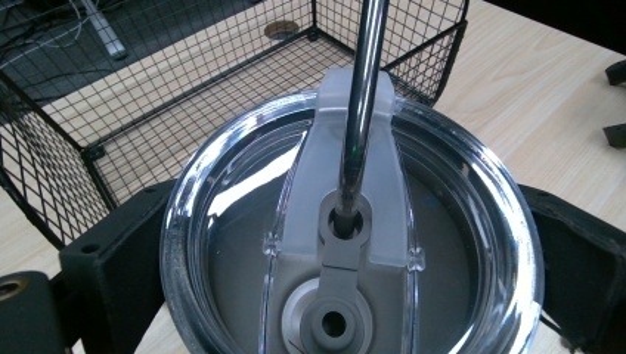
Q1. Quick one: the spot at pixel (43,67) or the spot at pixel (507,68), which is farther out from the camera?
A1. spot at pixel (43,67)

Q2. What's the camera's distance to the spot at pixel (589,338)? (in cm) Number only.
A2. 6.4

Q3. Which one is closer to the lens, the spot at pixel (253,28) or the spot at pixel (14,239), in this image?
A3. spot at pixel (14,239)

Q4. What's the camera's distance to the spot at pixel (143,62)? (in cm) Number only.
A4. 42.6

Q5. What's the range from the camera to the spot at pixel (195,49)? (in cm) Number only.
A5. 43.6

